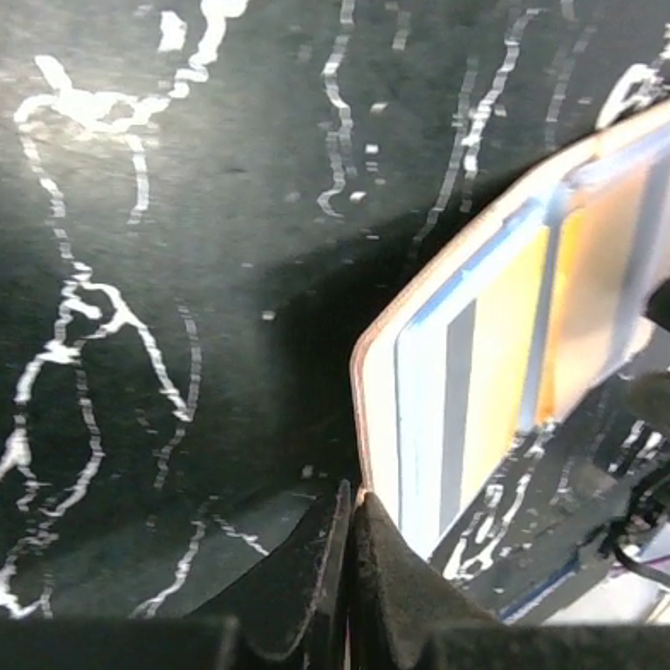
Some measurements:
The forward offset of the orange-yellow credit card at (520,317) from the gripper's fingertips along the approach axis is 5.0cm.
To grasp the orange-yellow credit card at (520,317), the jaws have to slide right.
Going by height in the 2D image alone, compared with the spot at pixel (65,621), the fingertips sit higher.
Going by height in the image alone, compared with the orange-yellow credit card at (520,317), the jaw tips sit lower.
